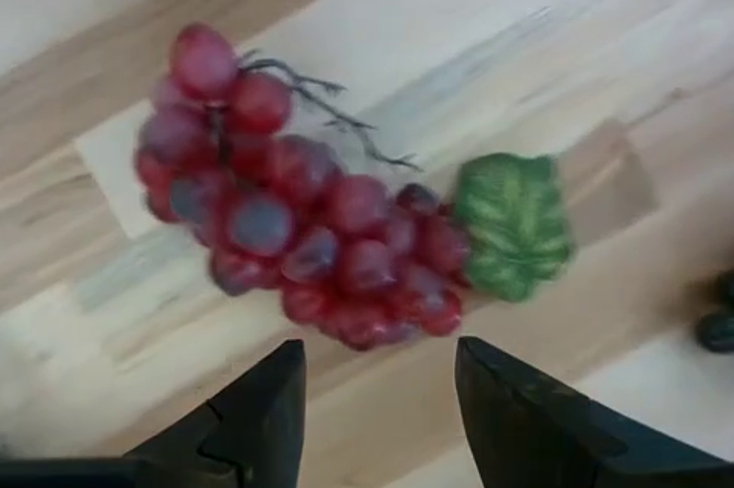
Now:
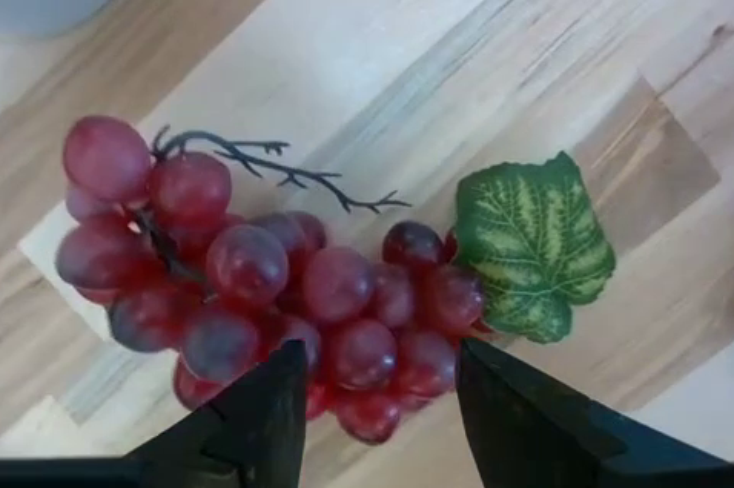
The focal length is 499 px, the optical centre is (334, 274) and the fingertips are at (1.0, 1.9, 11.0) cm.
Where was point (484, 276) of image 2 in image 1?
[471, 235]
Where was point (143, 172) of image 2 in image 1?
[229, 79]
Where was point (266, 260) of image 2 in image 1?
[313, 167]
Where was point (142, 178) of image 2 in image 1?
[226, 84]
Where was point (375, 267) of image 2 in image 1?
[388, 205]
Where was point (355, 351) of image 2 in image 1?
[362, 261]
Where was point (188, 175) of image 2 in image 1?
[263, 90]
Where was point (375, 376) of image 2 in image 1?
[375, 286]
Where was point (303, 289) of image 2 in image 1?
[331, 203]
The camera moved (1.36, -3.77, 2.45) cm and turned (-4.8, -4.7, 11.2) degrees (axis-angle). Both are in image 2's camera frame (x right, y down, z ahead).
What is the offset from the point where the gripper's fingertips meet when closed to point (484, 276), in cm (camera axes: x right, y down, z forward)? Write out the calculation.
Match in image 1: (471, 235)
Lens distortion: small
With the camera's turn undone = (471, 235) rotated by (4.8, 4.7, -11.2) degrees = (503, 160)
Shift in y = 160 - 276 = -116 px
Pixels from centre = 160 - 274 = -114 px
Depth = (focal length × move down - pixels from centre × move ahead) / shift = (499 × (-3.77) - (-114) × 2.45) / (-116) = (-1881.23 - (-279.3)) / (-116) = -1601.93 / (-116) = 13.8 cm
Right of the camera = (x - centre x) × depth / focal length = (484 - 334) × 13.8 / 499 = 4.1 cm
Down from the camera = (y - centre y) × depth / focal length = (276 - 274) × 13.8 / 499 = 0.1 cm
From the fingertips = (right, down, depth) - fingertips = (4.1, 0.1, 13.8) - (1.0, 1.9, 11.0) = (3.1, -1.8, 2.8) cm
Would the fingertips close on that exact spot? no
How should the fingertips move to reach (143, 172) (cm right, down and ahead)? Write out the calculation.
Match in image 1: (229, 79)
Lens distortion: small
With the camera's turn undone = (229, 79) rotated by (4.8, 4.7, -11.2) degrees = (228, 54)
Shift in y = 54 - 172 = -118 px
Pixels from centre = 54 - 274 = -220 px
Depth = (focal length × move down - pixels from centre × move ahead) / shift = (499 × (-3.77) - (-220) × 2.45) / (-118) = (-1881.23 - (-539)) / (-118) = -1342.23 / (-118) = 11.4 cm
Right of the camera = (x - centre x) × depth / focal length = (143 - 334) × 11.4 / 499 = -4.4 cm
Down from the camera = (y - centre y) × depth / focal length = (172 - 274) × 11.4 / 499 = -2.3 cm
From the fingertips = (right, down, depth) - fingertips = (-4.4, -2.3, 11.4) - (1.0, 1.9, 11.0) = (-5.4, -4.2, 0.4) cm
Would the fingertips close on that exact spot? no
